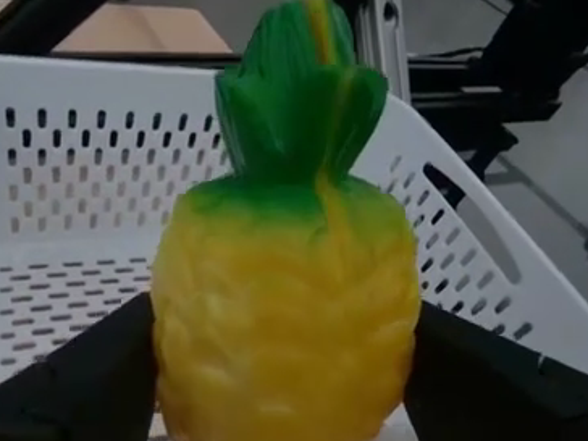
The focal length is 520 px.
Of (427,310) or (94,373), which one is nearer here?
(94,373)

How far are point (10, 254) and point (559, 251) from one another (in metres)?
1.850

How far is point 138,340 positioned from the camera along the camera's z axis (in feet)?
0.266

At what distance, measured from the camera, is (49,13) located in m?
0.219

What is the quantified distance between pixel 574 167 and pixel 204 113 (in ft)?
7.506

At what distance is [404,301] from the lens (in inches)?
3.48

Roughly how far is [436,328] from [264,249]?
3.3 cm

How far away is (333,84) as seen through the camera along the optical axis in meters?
0.079

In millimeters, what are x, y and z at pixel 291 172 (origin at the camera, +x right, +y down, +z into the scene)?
(-1, -8, 85)

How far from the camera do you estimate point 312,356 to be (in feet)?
0.263

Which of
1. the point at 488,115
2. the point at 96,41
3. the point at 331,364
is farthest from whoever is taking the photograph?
the point at 488,115

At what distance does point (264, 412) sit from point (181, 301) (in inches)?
0.86

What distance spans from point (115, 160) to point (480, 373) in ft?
0.571

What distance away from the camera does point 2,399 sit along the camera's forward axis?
0.058m

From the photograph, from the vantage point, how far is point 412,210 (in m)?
0.228

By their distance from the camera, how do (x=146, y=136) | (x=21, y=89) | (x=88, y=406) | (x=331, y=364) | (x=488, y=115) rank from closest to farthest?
(x=88, y=406) < (x=331, y=364) < (x=21, y=89) < (x=146, y=136) < (x=488, y=115)

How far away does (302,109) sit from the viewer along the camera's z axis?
0.081 meters

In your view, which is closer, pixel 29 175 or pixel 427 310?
pixel 427 310

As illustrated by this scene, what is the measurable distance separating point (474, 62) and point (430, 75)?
6.3 cm

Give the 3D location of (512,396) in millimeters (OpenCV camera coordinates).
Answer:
(28, 23, 71)

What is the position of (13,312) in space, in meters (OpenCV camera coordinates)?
(-0.108, 0.035, 0.188)

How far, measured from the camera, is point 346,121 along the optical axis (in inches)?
3.27

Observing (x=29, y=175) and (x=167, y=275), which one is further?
(x=29, y=175)
